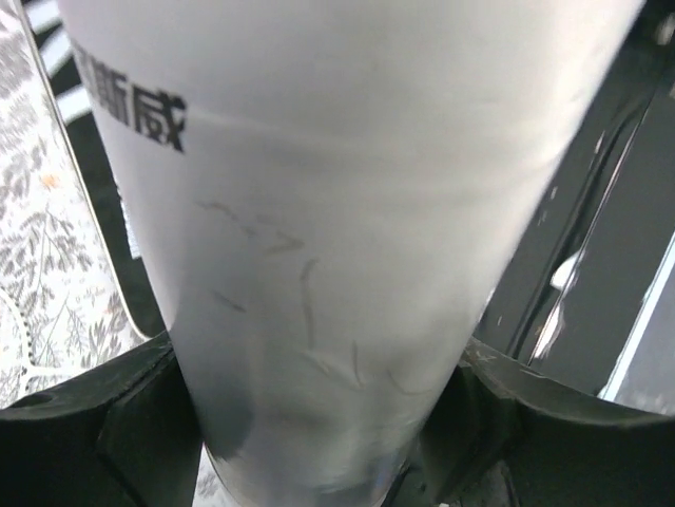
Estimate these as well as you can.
[request] Which one is more in the foreground, the surface at (391, 351) or the surface at (306, 164)? Reply in plain English.
[reply] That would be the surface at (306, 164).
[request] Is the distance from the camera to the surface at (486, 459) greater than the distance to the surface at (670, 196)? (Y/N)
[reply] N
[request] Tell me the distance between the camera and the surface at (659, 290). Measure in cm. Reply in plain English.
[reply] The depth is 36.8 cm.
[request] Along the viewing direction, how far away is the surface at (360, 314)? Measure in cm. Reply in plain English.
[reply] About 6.1 cm.
[request] At what distance from the camera does the surface at (357, 307) appear? Measure in cm. Reply in plain English.
[reply] It's about 6.0 cm away.
